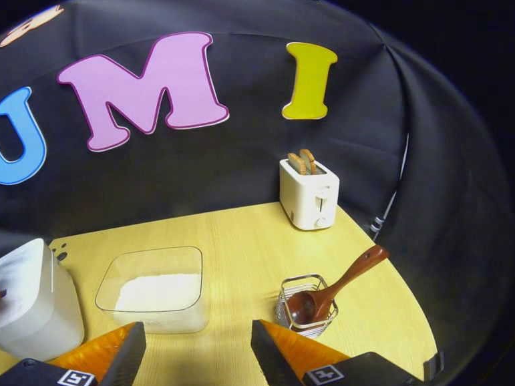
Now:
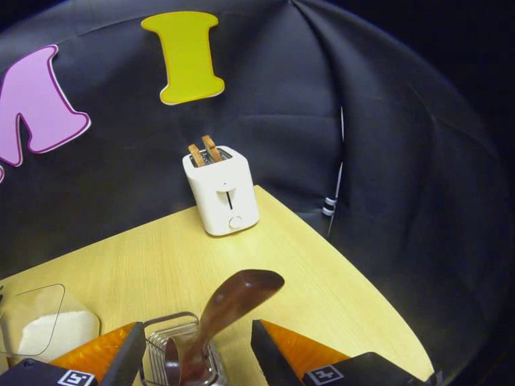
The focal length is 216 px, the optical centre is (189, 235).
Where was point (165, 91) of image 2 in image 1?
[287, 107]
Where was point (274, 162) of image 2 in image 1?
[346, 181]
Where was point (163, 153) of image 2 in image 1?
[265, 154]
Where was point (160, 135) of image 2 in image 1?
[270, 140]
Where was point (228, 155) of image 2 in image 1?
[322, 170]
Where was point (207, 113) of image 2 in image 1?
[307, 130]
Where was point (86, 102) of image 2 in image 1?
[228, 97]
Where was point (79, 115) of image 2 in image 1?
[222, 107]
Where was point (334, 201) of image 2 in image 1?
[381, 221]
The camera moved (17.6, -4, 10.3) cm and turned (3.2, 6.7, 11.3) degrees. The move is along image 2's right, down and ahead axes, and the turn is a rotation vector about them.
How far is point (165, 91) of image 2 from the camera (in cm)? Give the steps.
In image 1: (287, 107)
Lens distortion: too large to triangulate
Depth by eye ≈ 36.5 cm
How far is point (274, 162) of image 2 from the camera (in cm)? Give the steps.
In image 1: (346, 181)
Lens distortion: too large to triangulate
Depth by eye ≈ 52.9 cm
